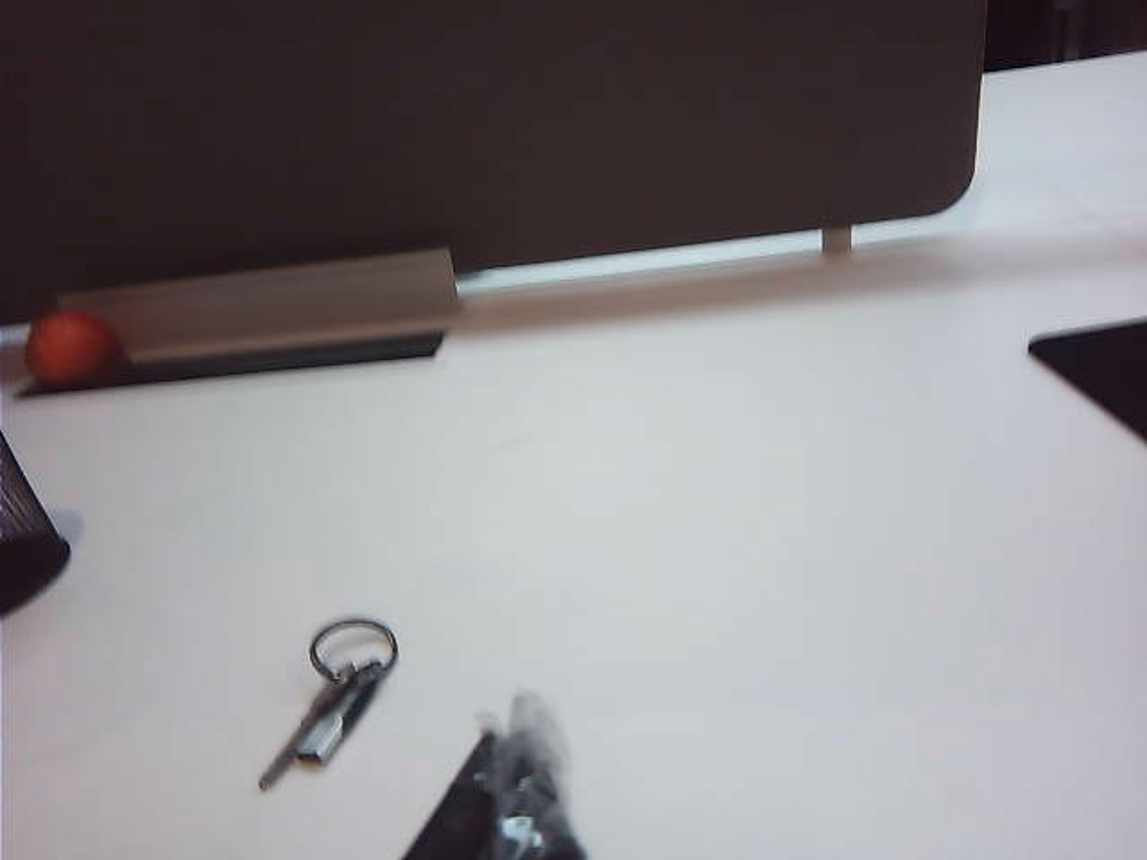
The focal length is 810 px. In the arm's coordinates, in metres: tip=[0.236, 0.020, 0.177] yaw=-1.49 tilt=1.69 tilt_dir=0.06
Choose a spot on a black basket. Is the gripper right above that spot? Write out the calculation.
Black basket: at (33, 554)
Where the gripper would land: below the image
Error right in the image ≈ -0.315 m
Error up in the image ≈ 0.294 m
Image right, in the arm's axes = (cos(yaw), sin(yaw)) = (cos(-1.49), sin(-1.49)) = (0.081, -0.997)
Image up, in the arm's axes = (-sin(yaw), cos(yaw)) = (0.997, 0.081)
Move = error right · image right + error up · image up = -0.315 · (0.081, -0.997) + 0.294 · (0.997, 0.081) = (0.268, 0.338) m
New position = tip + move = (0.236, 0.020) + (0.268, 0.338) = (0.504, 0.358) m
Distance to move = √(0.268² + 0.338²) = 0.431 m
Lined up (within 0.02 m)? 0.431 ≥ 0.02, so no
